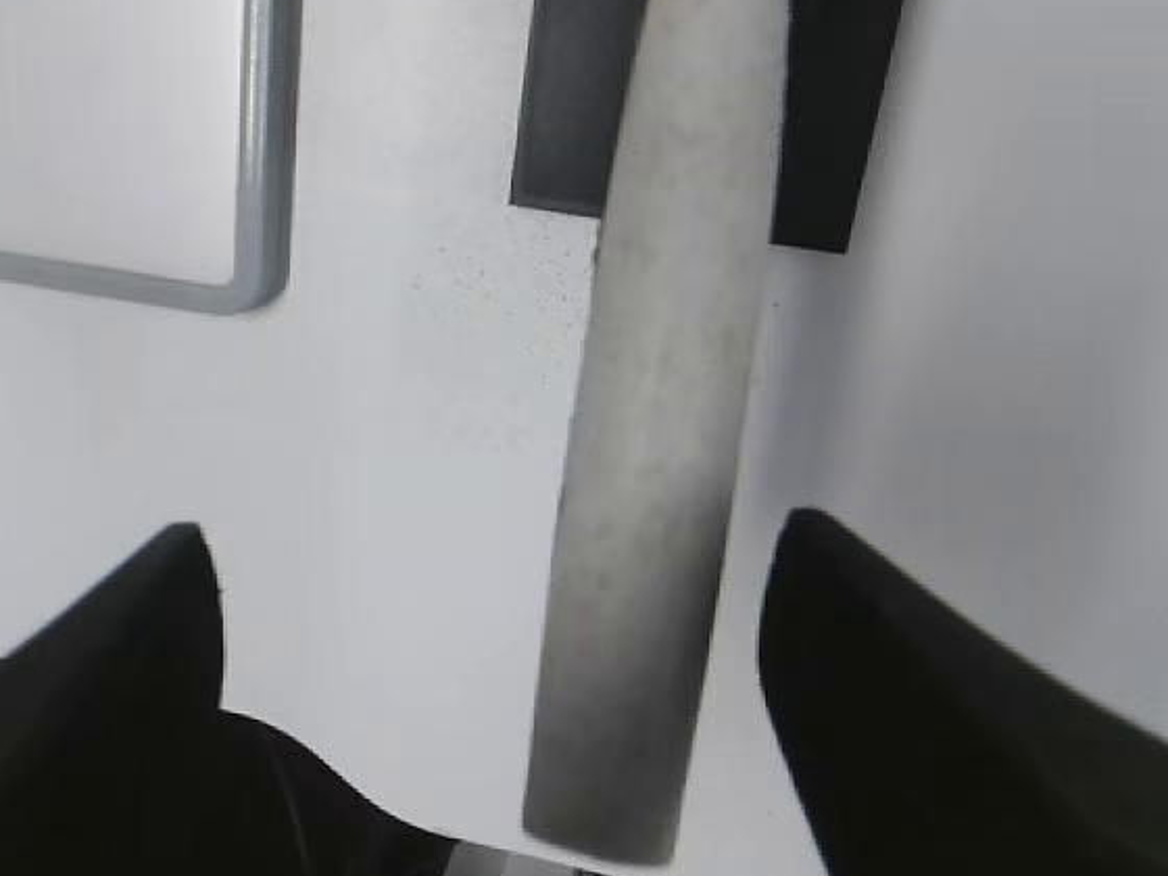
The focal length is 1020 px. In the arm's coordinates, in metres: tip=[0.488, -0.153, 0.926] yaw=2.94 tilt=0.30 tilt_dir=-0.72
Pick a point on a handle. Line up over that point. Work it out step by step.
Handle: pixel (658, 447)
Spot straight below the gripper: (631, 337)
Offset right in the image ≈ 0.018 m
Offset up in the image ≈ 0.022 m, ignoring height (the point only appears below the landing spot because of the viewpoint)
Image right, in the arm's axes = (cos(yaw), sin(yaw)) = (cos(2.94), sin(2.94)) = (-0.980, 0.200)
Image up, in the arm's axes = (-sin(yaw), cos(yaw)) = (-0.200, -0.980)
Move = offset right * image right + offset up * image up = 0.018 * (-0.980, 0.200) + 0.022 * (-0.200, -0.980) = (-0.022, -0.018) m
Target = tip + move = (0.488, -0.153) + (-0.022, -0.018) = (0.466, -0.171) m
Length of the move = sqrt((-0.022)^2 + (-0.018)^2) = 0.028 m
Lined up already (within 0.02 m)? 0.028 >= 0.02, so no
